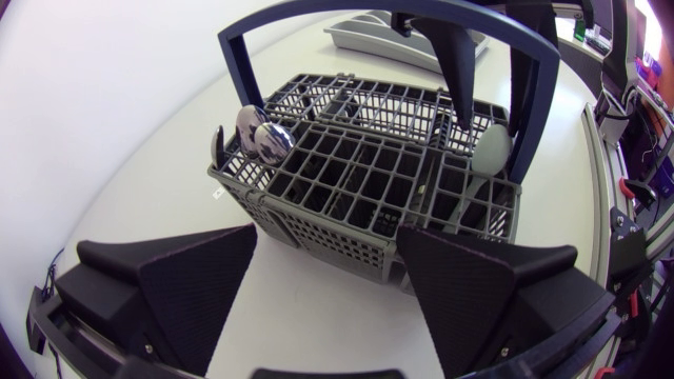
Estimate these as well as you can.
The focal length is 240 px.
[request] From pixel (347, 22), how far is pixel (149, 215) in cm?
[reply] Around 63.5 centimetres
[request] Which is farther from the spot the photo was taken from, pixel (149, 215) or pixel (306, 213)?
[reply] Pixel (149, 215)
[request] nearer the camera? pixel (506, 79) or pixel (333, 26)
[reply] Pixel (506, 79)
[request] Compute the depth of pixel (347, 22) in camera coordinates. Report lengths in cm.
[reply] Around 54.7 centimetres
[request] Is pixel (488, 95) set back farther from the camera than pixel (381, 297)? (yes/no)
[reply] Yes
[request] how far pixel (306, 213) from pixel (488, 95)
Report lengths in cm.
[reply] Around 40.4 centimetres
